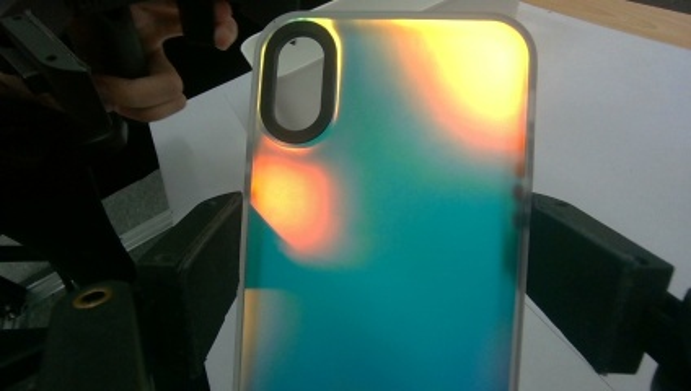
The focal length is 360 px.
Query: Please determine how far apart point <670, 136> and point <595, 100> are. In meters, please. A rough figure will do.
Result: ~0.07 m
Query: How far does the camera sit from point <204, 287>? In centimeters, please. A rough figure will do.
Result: ~7 cm
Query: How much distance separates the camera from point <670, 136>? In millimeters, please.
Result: ~277 mm
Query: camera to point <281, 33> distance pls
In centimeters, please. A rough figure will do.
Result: ~9 cm
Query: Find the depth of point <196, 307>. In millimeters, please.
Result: ~63 mm
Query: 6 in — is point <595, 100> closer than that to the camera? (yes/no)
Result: No
